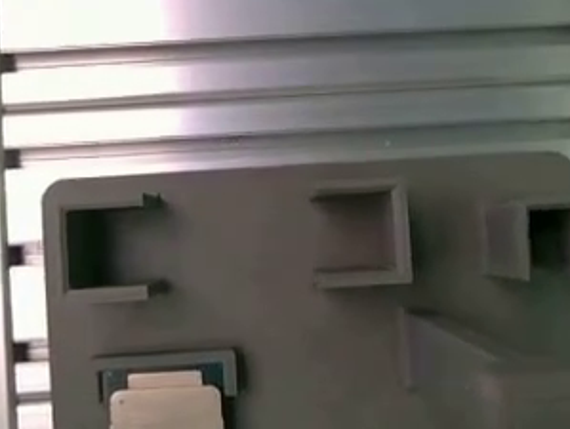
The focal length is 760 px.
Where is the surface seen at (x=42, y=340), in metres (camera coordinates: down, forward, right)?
(0.052, 0.310, -0.099)

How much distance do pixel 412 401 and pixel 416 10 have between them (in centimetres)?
16.2

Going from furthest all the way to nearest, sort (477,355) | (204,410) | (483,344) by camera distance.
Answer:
(204,410), (483,344), (477,355)

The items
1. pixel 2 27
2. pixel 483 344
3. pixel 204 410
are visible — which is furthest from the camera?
pixel 2 27

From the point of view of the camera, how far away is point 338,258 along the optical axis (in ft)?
1.008

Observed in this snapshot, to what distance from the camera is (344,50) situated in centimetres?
31.6

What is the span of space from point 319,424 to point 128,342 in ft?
0.275

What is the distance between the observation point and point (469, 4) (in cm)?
31.7

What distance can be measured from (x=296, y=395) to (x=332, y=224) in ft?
0.232

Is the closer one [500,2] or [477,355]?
[477,355]

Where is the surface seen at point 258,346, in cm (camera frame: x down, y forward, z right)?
(5.3, 30.6, -1.1)

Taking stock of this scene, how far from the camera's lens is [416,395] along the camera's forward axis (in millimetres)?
308

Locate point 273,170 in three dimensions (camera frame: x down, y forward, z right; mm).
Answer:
(-18, 308, -5)

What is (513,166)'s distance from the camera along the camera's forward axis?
31.1 centimetres

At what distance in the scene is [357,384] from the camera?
30.7 centimetres

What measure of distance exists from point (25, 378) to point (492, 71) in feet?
0.762

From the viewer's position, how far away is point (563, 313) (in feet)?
1.020

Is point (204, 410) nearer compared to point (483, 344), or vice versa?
point (483, 344)

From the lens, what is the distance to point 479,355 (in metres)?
0.197

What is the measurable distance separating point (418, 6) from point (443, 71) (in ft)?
0.095

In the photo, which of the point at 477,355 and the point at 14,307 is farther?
the point at 14,307

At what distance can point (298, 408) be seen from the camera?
0.306 meters

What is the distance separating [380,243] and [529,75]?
9.7 centimetres
